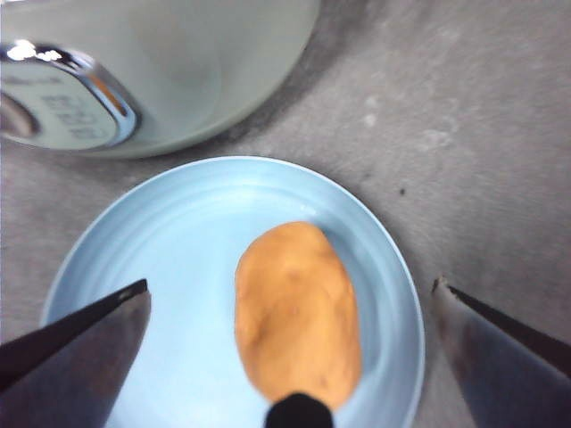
lens-to-potato located at [298, 313] distance (inches)	6.9
3D distance between the spot at pixel [285, 52] and the potato located at [298, 313] (inches)	5.9
Distance (the spot at pixel [214, 176], the spot at pixel [278, 233]) (inches)	2.8
deeper object, the spot at pixel [356, 139] vs the spot at pixel [128, 309]	spot at pixel [356, 139]
camera-nearest of the spot at pixel [214, 176] and the spot at pixel [278, 233]	spot at pixel [278, 233]
the spot at pixel [383, 316] z-depth (inches)	8.7
